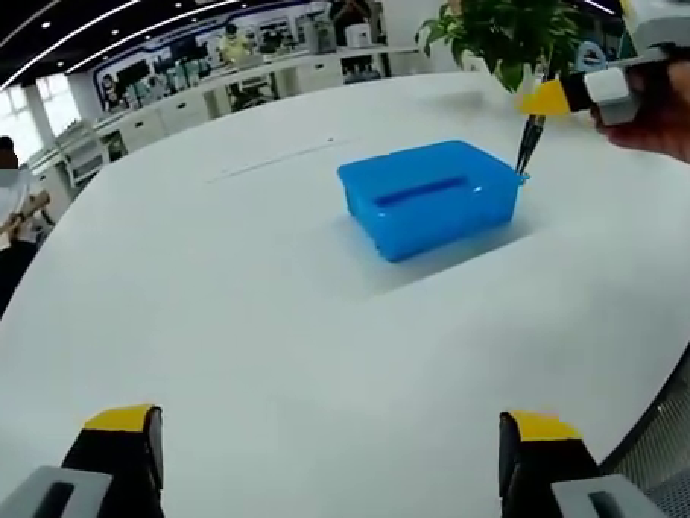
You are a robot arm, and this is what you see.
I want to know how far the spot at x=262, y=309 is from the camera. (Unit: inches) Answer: 10.5 in
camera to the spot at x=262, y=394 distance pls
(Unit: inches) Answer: 8.0 in
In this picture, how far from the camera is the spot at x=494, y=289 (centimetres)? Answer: 24.6 cm
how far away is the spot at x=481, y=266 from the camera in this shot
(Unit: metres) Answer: 0.269 m
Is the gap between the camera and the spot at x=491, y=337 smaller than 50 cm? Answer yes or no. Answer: yes
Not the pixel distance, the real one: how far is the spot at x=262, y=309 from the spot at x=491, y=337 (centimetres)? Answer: 18.6 cm
